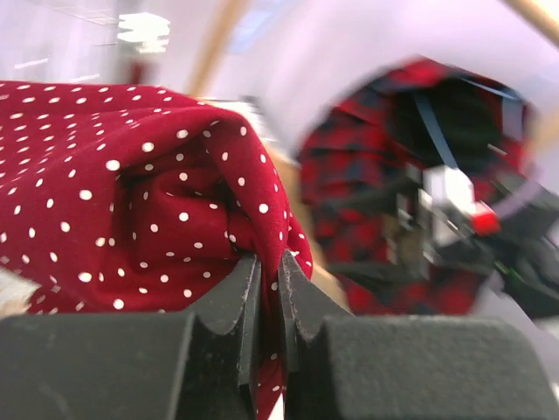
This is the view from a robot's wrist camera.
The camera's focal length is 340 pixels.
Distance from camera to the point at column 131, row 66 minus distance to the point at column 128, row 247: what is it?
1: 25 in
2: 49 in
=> 1
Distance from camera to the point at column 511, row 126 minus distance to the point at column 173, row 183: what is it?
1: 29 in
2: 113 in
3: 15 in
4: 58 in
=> 3
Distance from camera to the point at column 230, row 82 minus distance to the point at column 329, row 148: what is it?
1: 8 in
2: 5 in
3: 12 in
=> 3
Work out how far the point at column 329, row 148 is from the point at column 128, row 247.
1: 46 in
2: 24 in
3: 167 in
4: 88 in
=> 2
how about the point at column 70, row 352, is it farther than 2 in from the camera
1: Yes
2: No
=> 2
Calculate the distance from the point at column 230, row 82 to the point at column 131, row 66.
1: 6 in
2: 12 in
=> 2
